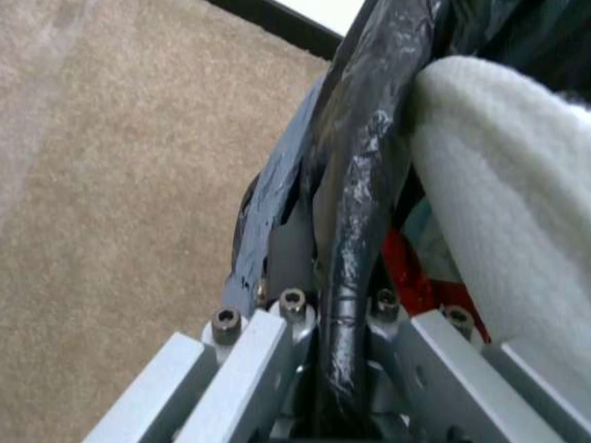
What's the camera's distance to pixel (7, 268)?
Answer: approximately 37.3 cm
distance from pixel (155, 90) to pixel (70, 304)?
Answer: approximately 27.6 cm
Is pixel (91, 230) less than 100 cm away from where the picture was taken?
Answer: yes
